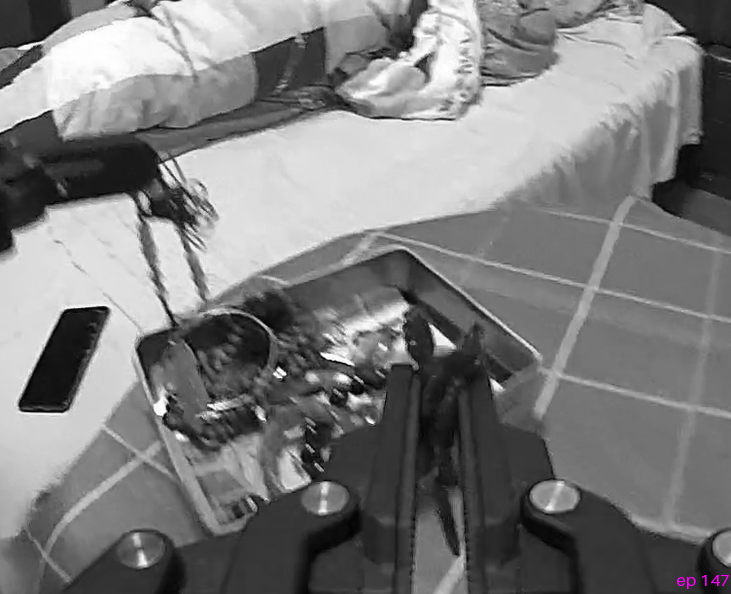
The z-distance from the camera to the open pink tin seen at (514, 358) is 13.0 inches.
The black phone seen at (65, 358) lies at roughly 23.9 inches from the camera.
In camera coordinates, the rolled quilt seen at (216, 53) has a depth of 37.8 inches.
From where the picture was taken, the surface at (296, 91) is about 43.0 inches away.
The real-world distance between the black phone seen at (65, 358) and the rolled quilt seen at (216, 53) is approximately 24.0 inches.
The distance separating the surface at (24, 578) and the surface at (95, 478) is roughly 3.0 inches.
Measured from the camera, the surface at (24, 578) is 9.8 inches away.
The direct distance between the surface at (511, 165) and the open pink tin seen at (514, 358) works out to 25.4 inches.
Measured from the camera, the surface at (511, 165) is 35.8 inches away.
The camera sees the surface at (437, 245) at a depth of 18.5 inches.
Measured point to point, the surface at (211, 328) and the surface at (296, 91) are 33.3 inches apart.
